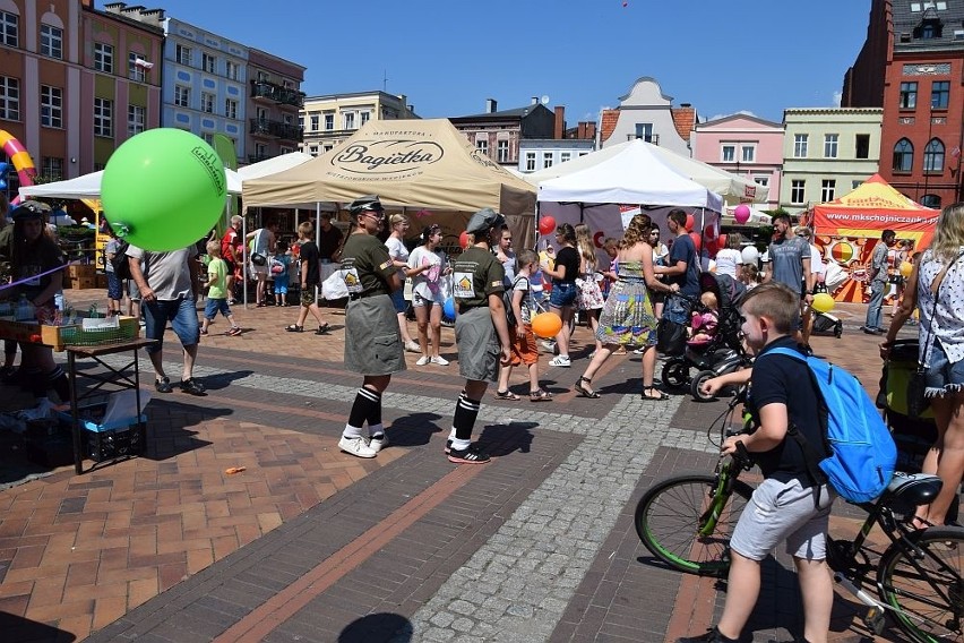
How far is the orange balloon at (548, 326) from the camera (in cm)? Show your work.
Edges: (530, 325), (562, 325)
Actual size ≈ 28.6 cm
Apparent size = 562 - 530 = 32 px
Focal length ≈ 740 px
Distance = focal length * actual size / apparent size = 740 * 28.6 / 32 = 661.4 cm
